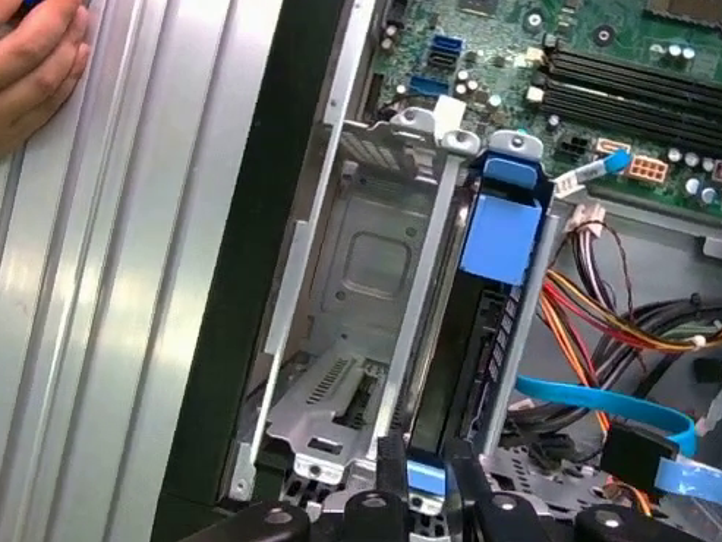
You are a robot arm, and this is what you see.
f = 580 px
For this image, determine the depth of point column 719, row 163. Answer in inches. Round it. Answer: 12
Need the farther of the disk located at column 473, row 347 and the metal drive cage located at column 365, row 260 from the camera. Answer: metal drive cage
Assess if point column 555, row 299 is at a larger distance from the camera than point column 35, row 438. Answer: no
Is it point column 10, row 481 or point column 517, row 161 that's farther from the camera? Answer: point column 10, row 481
From the camera's point of view, is point column 324, row 154 more than 4 inches away? Answer: yes
Checking: how far is point column 387, row 132 from my camera right now? Answer in inches. Round it. Answer: 8
Not the pixel distance, the real one: how far is point column 387, row 132 from the disk located at column 473, row 347? Answer in inches. Round it. Answer: 3
